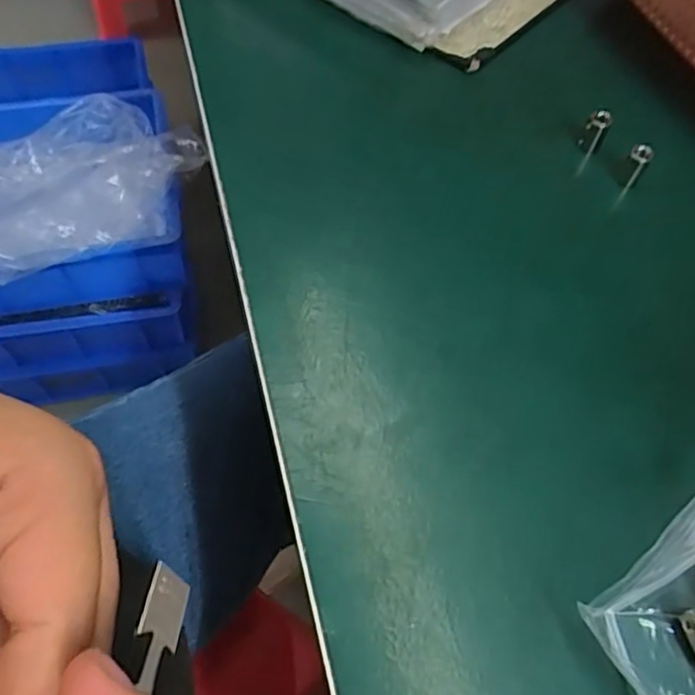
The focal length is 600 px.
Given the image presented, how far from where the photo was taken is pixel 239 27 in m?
0.326

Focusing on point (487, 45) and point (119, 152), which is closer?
point (487, 45)

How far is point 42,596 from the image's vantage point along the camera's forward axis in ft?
0.408

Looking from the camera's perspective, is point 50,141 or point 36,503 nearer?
point 36,503

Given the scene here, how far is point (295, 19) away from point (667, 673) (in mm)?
327

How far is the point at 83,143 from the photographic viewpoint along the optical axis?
0.810 meters

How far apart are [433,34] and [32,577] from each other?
0.283 m

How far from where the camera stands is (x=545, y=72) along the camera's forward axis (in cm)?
30.0

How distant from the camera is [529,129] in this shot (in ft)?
0.930

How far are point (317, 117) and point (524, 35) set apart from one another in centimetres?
11.4

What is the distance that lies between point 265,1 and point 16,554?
12.16 inches

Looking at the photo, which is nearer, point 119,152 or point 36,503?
point 36,503

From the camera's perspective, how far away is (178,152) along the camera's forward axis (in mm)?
813

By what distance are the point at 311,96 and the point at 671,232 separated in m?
0.184

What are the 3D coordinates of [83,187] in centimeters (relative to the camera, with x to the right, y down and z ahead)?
(-34.5, -20.8, 78.9)

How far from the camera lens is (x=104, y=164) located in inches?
30.62

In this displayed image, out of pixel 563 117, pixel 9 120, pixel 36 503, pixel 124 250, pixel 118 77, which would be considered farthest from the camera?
pixel 118 77

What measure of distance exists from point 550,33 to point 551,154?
0.299ft

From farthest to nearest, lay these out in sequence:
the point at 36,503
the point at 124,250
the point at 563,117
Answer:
the point at 124,250 → the point at 563,117 → the point at 36,503

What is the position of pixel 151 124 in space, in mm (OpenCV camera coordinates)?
(-282, -321, 871)

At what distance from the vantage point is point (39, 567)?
126mm

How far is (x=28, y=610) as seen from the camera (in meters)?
0.123

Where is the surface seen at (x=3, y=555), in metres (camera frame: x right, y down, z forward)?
(-0.072, 0.044, 0.127)
